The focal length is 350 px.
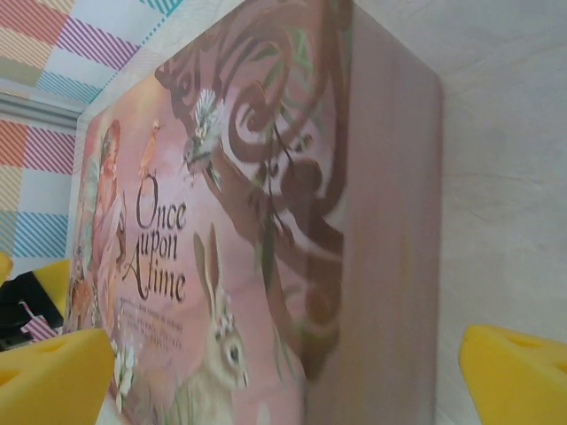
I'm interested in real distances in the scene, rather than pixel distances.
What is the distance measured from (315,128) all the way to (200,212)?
0.058 metres

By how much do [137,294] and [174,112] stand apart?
0.086 metres

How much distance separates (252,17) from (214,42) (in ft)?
0.079

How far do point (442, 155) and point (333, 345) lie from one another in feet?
0.329

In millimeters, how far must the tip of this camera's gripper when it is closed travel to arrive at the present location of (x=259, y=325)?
11

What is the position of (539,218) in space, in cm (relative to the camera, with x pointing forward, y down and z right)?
(12.3, 0.2, 9.3)

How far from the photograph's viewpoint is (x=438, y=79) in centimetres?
15.1

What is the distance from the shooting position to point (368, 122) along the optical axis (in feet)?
0.355

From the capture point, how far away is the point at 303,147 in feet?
0.311

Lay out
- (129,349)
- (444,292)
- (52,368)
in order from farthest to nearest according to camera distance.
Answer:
(129,349), (444,292), (52,368)

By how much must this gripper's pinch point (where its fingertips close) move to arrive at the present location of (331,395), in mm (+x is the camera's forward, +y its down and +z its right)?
(1, 14, 13)

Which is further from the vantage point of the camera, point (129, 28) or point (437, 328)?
point (129, 28)

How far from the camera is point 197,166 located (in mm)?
135

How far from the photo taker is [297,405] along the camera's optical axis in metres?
0.088

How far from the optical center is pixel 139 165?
179 mm

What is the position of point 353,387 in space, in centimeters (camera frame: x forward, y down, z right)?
(10.1, 5.1, 2.1)

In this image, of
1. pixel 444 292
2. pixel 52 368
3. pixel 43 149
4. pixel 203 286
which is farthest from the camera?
pixel 43 149

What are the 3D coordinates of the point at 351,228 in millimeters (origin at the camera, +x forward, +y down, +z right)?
(101, 4, 21)

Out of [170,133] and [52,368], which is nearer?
[52,368]

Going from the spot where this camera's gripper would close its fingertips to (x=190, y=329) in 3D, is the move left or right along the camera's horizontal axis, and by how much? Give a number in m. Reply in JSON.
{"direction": "left", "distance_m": 0.034}

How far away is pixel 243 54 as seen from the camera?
4.72 inches

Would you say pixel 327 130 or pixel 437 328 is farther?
pixel 437 328

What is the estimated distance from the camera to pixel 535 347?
7.5cm

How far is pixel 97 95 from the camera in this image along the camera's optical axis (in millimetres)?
644

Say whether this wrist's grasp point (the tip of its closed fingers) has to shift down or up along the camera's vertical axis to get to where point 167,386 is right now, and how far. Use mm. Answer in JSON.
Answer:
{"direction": "down", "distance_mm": 33}

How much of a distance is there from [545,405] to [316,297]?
0.050 metres

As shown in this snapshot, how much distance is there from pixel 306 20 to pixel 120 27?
0.448 metres
